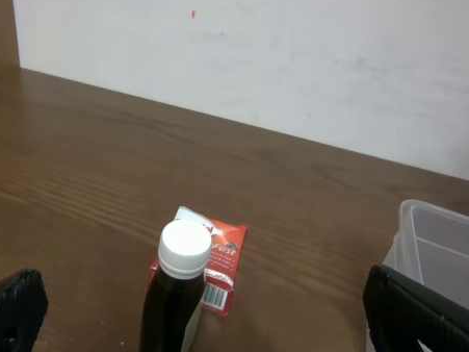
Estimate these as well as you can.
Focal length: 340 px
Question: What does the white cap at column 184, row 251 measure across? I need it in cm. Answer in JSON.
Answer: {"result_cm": 2.8}

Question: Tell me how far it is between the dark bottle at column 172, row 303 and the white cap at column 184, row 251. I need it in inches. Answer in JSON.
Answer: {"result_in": 1.4}

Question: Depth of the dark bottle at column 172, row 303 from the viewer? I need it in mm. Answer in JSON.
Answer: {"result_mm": 196}

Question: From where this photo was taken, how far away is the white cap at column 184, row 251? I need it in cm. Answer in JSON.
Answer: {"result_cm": 18.5}

